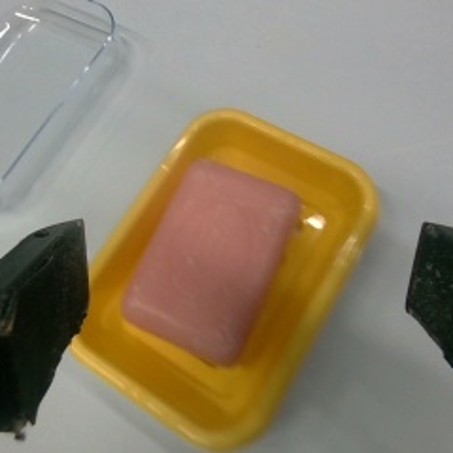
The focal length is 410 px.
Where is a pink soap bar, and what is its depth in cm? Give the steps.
Location: (212, 257)
Opposite edges: (174, 342), (247, 176)
Apparent size = √((247 − 174)² + (342 − 176)²) = 181 px
True size ≈ 7.3 cm
Depth = focal length × true size / apparent size = 410 × 7.3 / 181 = 16.5 cm
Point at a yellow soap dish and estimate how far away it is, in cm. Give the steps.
Location: (214, 401)
Opposite edges: (145, 407), (294, 136)
Apparent size = √((294 − 145)² + (407 − 136)²) = 309 px
True size ≈ 12.7 cm
Depth = focal length × true size / apparent size = 410 × 12.7 / 309 = 16.9 cm
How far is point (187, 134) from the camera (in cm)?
18.8
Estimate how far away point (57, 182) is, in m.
0.228
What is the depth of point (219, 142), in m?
0.198
